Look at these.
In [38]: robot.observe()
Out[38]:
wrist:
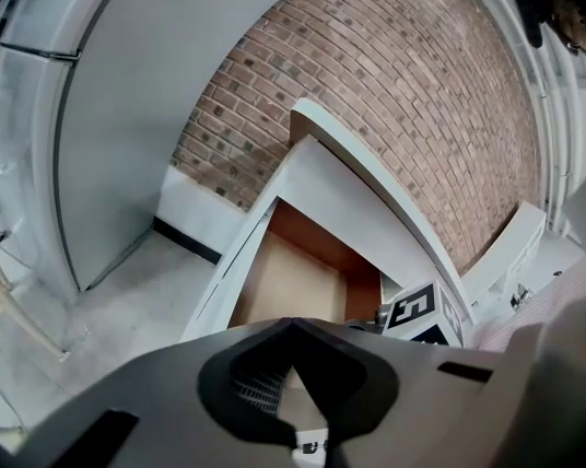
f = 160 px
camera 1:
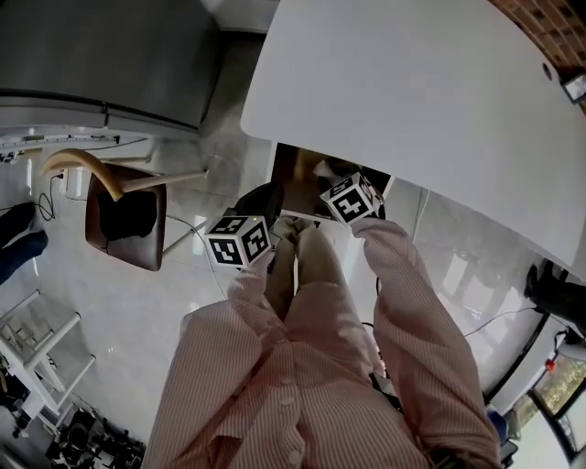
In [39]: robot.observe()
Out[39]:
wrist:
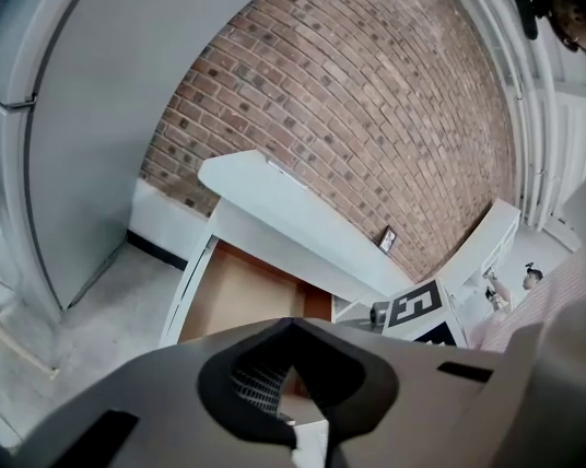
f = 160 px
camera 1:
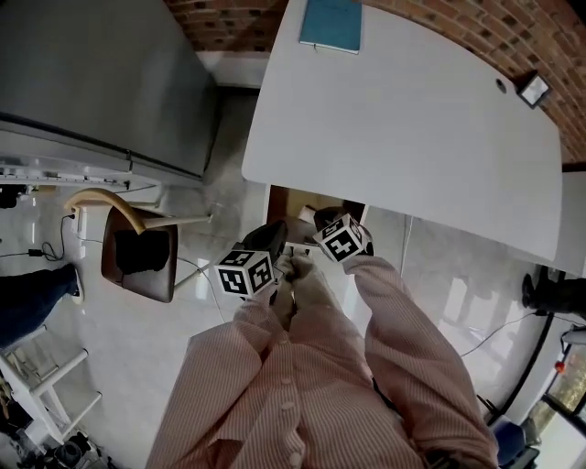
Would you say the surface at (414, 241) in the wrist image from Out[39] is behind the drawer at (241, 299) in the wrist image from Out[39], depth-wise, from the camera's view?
yep
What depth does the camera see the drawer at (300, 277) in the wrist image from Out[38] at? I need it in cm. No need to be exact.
roughly 34 centimeters
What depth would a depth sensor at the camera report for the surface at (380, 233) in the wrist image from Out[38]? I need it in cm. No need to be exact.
roughly 22 centimeters
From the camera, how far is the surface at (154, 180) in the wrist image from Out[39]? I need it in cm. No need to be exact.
roughly 61 centimeters
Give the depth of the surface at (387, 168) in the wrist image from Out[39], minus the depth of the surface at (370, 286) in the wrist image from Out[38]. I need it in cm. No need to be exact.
41 centimeters
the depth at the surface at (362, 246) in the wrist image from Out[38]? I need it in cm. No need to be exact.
roughly 24 centimeters
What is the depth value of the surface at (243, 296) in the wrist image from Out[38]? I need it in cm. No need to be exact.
roughly 25 centimeters
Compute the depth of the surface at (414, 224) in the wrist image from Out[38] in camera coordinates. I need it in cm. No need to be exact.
roughly 15 centimeters
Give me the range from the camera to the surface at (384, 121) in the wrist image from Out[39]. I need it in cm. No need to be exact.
roughly 64 centimeters
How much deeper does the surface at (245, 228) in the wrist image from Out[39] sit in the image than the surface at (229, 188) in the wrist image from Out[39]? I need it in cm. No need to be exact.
roughly 8 centimeters
